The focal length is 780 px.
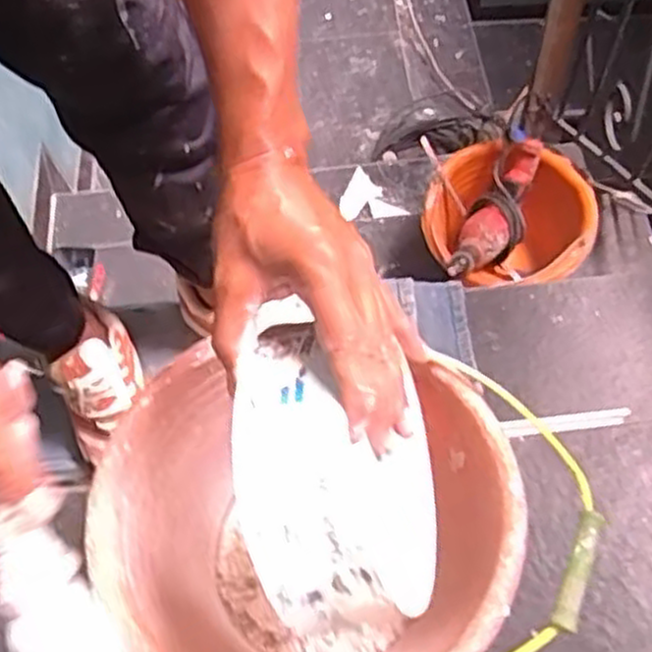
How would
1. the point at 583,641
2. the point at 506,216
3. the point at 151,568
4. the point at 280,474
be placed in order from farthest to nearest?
the point at 506,216
the point at 583,641
the point at 151,568
the point at 280,474

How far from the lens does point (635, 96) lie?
3.863 ft

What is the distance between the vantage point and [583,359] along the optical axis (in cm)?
99.5

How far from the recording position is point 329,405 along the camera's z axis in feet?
1.349

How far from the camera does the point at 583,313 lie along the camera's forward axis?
1.030m

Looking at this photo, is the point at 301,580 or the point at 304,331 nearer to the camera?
the point at 301,580

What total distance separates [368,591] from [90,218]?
1.413 m

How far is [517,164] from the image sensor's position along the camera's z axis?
1164 millimetres

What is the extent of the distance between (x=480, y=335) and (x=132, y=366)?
439mm

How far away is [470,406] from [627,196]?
84.8cm

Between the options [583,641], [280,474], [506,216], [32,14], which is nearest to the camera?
[280,474]

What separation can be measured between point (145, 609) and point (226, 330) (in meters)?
0.234

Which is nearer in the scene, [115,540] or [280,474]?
[280,474]

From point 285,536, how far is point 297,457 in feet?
0.128

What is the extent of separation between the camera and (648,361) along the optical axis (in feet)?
3.253

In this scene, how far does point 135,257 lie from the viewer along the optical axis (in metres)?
1.646

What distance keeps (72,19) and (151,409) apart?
28.6cm

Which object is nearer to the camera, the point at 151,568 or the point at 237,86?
the point at 237,86

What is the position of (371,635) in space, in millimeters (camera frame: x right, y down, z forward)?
(40, 257, 685)

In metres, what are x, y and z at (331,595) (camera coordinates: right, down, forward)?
(0.004, 0.136, 0.416)

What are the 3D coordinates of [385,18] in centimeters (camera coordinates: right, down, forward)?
(19.1, -98.6, 241.5)

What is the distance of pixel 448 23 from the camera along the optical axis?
8.611 ft

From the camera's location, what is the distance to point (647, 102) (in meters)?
1.137
